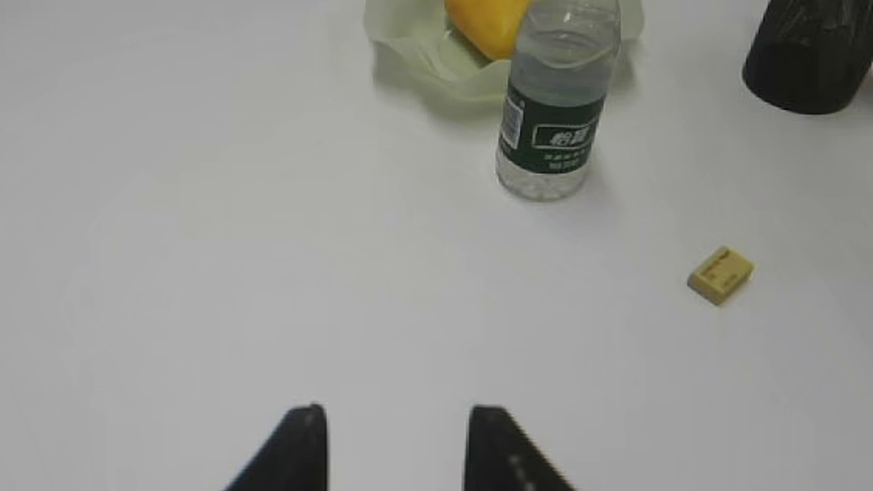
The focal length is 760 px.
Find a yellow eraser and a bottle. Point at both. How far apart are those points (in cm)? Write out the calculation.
Yellow eraser: pixel (726, 268), depth ≈ 43.8 cm
Bottle: pixel (568, 41), depth ≈ 41.2 cm
Difference across the image ≈ 15.6 cm
Depth difference = 43.8 - 41.2 = 2.6 cm
Distance = sqrt(difference across the image^2 + depth difference^2) = sqrt(15.6^2 + 2.6^2) = 15.8 cm
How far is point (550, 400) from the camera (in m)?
0.40
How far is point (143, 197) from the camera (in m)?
0.50
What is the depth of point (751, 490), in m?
0.36
